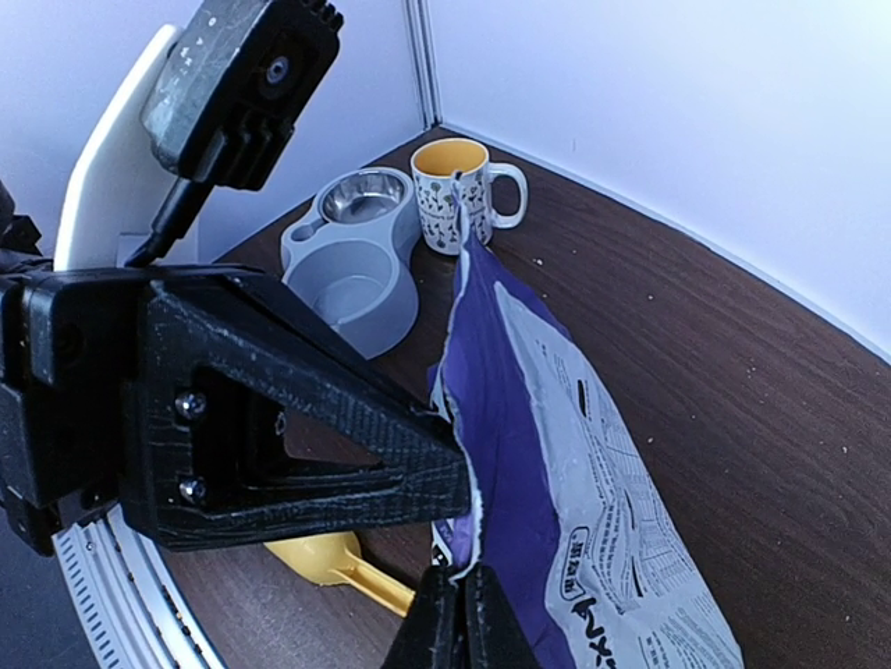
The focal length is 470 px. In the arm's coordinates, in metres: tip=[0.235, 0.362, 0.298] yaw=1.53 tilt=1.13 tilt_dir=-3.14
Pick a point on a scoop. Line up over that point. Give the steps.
Scoop: pixel (323, 558)
Where the gripper would land: (497, 645)
Gap right in the picture ~ -0.133 m
Gap up in the picture ~ 0.066 m
Picture right, in the arm's axes = (cos(yaw), sin(yaw)) = (cos(1.53), sin(1.53)) = (0.041, 0.999)
Picture up, in the arm's axes = (-sin(yaw), cos(yaw)) = (-0.999, 0.041)
Move = gap right * picture right + gap up * picture up = -0.133 * (0.041, 0.999) + 0.066 * (-0.999, 0.041) = (-0.071, -0.130) m
New position = tip + move = (0.235, 0.362) + (-0.071, -0.130) = (0.164, 0.232) m
Distance to move = sqrt((-0.071)**2 + (-0.130)**2) = 0.148 m
Lined up to begin with (within 0.02 m)? 0.148 >= 0.02, so no
